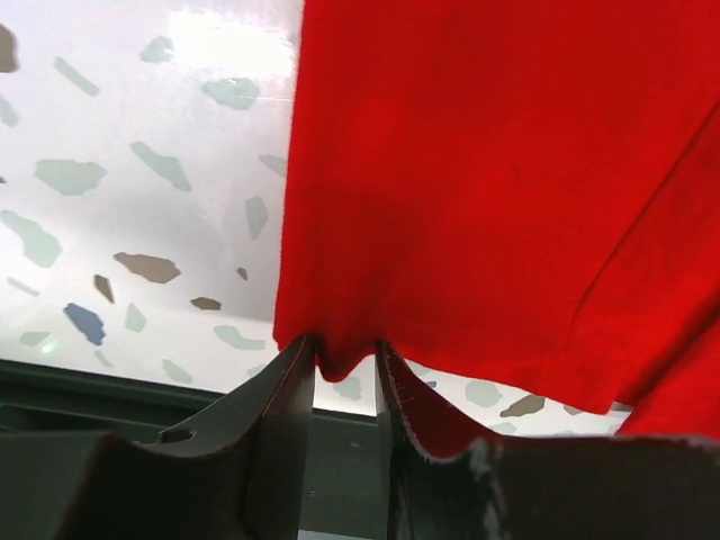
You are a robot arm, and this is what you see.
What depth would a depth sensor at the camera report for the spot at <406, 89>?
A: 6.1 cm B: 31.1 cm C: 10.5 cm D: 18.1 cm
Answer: C
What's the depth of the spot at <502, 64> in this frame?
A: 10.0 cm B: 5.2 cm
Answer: A
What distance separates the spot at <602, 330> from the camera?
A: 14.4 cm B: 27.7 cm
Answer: A
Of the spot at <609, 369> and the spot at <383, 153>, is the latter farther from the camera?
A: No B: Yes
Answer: A
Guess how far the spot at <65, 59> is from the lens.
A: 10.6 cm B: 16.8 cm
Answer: A
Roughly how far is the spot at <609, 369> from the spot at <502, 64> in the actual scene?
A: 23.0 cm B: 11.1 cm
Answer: B
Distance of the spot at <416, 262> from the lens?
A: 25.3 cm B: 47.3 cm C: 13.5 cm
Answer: C
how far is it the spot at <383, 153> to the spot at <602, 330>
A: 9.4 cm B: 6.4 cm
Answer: A
